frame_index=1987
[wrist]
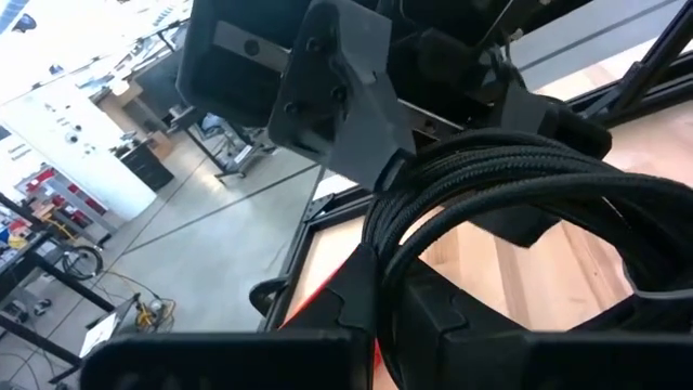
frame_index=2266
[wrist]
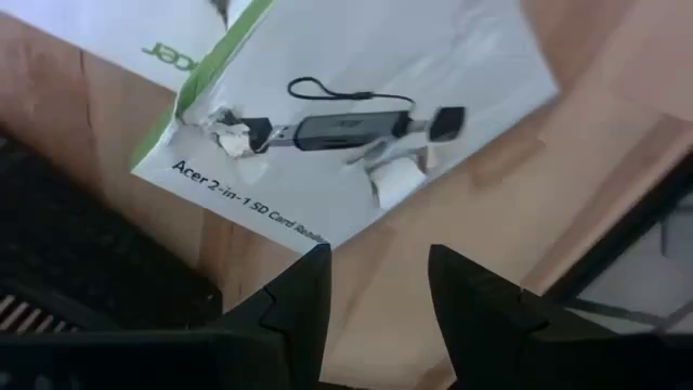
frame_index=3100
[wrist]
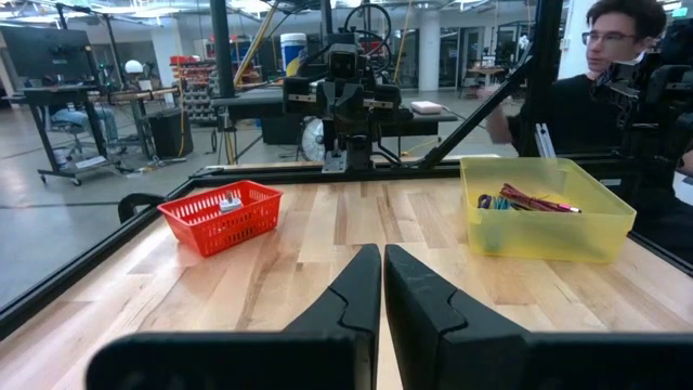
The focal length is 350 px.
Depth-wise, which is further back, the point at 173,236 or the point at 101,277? the point at 173,236
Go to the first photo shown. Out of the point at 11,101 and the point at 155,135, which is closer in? the point at 11,101
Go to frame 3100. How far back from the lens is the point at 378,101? ~0.57 m
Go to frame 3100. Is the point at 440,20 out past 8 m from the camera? no
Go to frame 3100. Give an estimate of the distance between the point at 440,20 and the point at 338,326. ~3.67 m
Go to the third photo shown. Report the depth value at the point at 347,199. ~0.62 m
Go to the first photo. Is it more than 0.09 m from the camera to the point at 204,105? yes
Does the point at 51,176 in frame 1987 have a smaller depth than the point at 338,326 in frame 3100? no
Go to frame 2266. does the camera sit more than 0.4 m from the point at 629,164 no
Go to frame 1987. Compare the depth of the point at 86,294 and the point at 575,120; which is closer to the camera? the point at 575,120
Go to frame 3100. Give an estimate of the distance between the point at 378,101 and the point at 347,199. ~0.17 m
